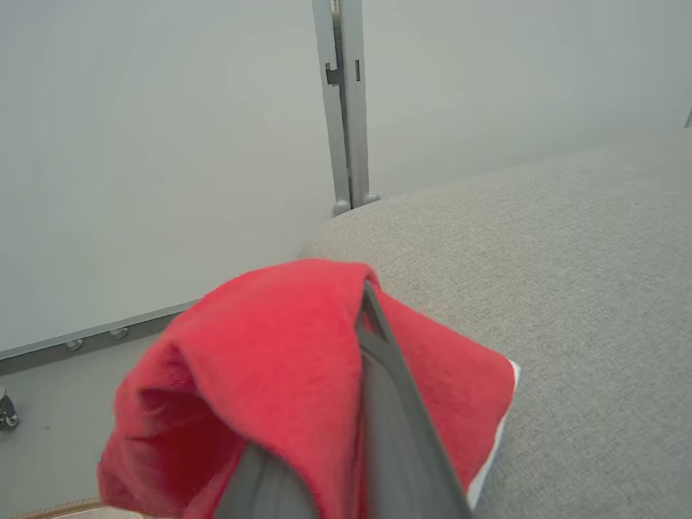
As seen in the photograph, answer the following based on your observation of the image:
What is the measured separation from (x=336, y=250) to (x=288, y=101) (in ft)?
1.186

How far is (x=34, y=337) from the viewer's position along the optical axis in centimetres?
69.4

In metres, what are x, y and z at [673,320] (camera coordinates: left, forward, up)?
(-0.230, 0.250, -0.043)

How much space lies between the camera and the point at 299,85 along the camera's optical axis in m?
0.624

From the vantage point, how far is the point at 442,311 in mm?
296

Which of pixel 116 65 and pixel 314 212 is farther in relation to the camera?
pixel 314 212

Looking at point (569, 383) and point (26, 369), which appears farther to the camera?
point (26, 369)

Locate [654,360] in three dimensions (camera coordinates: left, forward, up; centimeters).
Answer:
(-19.7, 22.8, -6.5)

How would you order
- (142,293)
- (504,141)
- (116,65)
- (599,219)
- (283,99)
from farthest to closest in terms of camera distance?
(504,141) > (142,293) > (283,99) > (116,65) > (599,219)

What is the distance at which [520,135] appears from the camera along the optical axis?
0.818 m

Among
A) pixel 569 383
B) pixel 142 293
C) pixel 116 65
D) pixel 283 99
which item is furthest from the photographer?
pixel 142 293

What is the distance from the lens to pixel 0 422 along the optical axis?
59.2 cm

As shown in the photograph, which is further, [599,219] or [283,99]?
[283,99]

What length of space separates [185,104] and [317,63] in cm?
23.8

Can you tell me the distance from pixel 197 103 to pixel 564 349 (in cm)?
61.7

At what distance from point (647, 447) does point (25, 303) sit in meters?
0.916

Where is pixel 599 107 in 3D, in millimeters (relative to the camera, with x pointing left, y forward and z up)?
(-598, 838, 360)

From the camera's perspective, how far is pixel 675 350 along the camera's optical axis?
23.2 cm

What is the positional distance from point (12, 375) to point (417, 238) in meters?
0.936

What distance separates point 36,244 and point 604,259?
2.749 ft

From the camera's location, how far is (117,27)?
0.495 m

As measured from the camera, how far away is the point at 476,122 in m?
0.767

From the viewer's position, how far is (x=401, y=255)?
1.210 feet
